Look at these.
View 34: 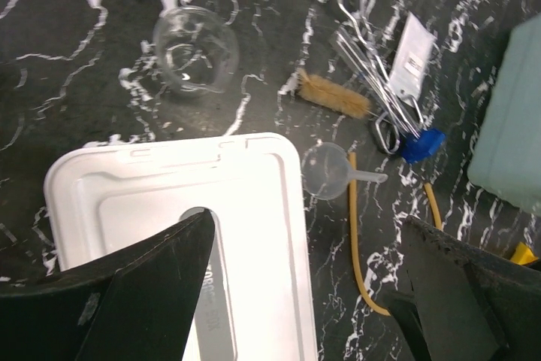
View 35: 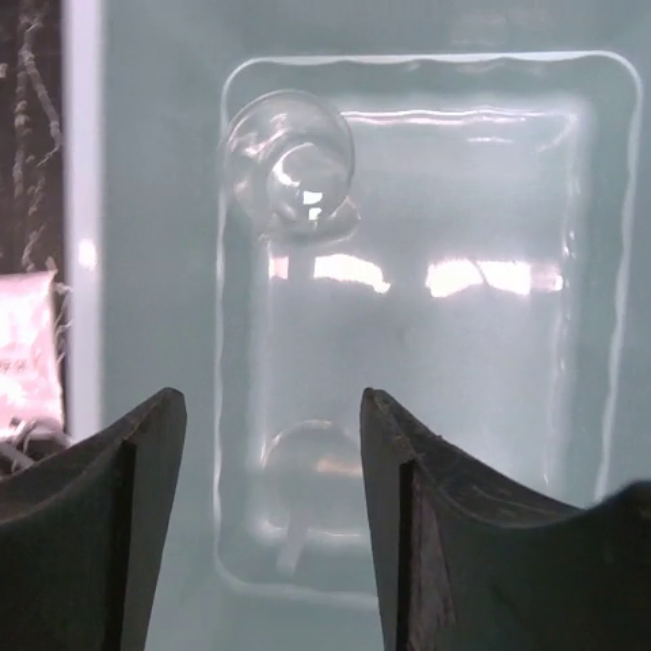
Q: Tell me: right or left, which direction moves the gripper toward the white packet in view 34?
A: Right
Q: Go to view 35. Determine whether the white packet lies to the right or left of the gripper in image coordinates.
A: Left
